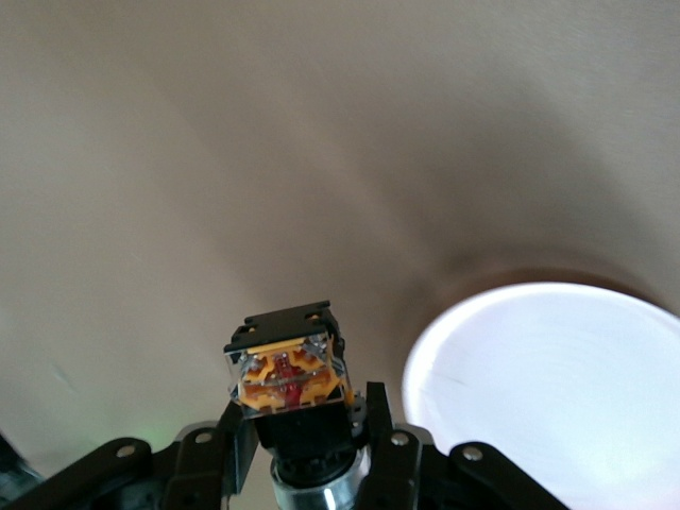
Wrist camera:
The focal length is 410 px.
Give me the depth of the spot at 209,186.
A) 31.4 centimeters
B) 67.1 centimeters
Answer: A
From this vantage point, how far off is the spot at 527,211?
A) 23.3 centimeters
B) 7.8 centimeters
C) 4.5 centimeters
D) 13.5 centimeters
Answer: A
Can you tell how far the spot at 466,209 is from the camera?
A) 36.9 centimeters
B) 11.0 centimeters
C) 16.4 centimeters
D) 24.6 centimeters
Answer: D
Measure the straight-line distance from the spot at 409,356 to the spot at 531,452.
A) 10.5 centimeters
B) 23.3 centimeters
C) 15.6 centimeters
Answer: A
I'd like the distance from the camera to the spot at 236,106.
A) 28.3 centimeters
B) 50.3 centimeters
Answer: A
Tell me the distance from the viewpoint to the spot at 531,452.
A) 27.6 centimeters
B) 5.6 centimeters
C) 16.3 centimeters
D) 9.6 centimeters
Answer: A
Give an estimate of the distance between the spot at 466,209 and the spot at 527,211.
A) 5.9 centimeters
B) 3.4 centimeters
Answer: B
